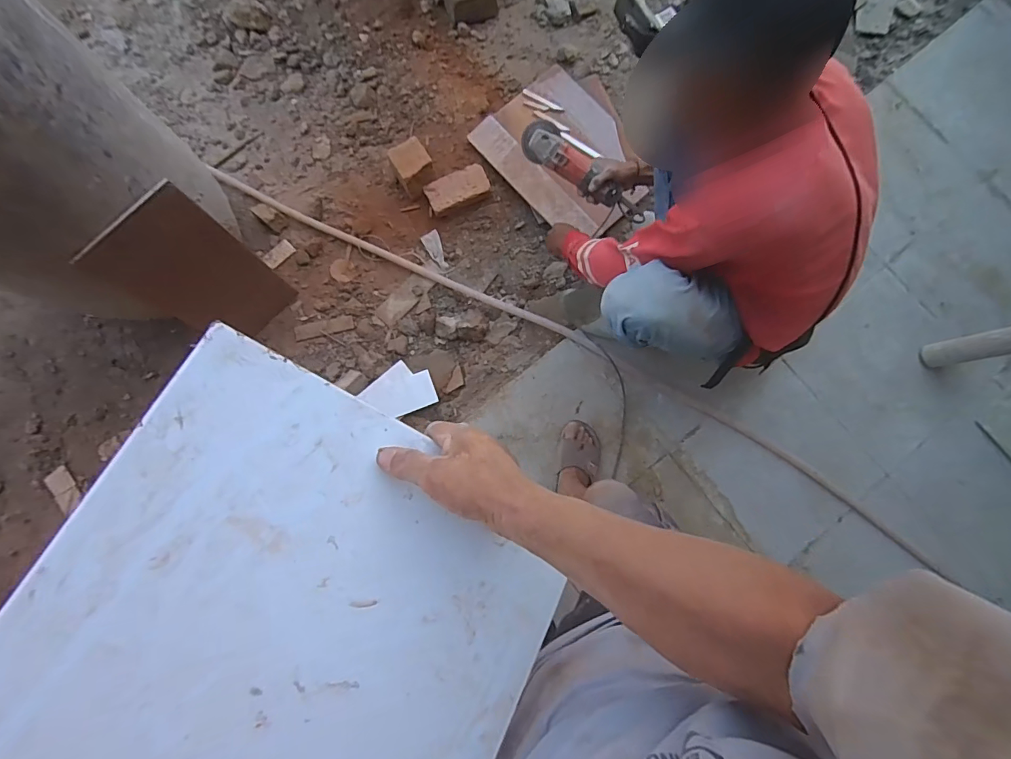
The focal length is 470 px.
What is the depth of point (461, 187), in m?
1.36
